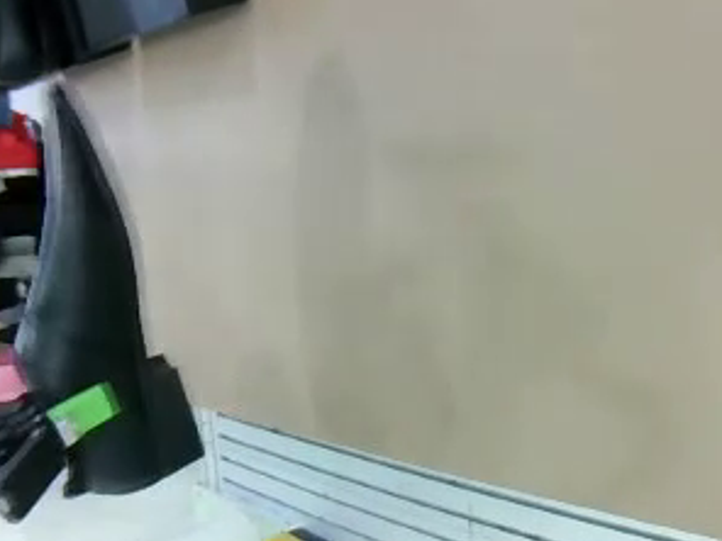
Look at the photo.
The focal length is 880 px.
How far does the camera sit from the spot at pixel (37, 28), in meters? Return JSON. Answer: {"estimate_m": 0.858}
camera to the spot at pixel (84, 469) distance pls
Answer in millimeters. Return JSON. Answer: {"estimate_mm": 564}
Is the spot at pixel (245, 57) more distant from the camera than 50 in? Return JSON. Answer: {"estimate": false}
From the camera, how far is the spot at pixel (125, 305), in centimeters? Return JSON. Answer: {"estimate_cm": 57.1}
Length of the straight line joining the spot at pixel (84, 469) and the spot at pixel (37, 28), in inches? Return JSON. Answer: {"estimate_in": 19.9}
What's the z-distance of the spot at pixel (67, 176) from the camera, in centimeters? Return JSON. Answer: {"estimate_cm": 52.9}
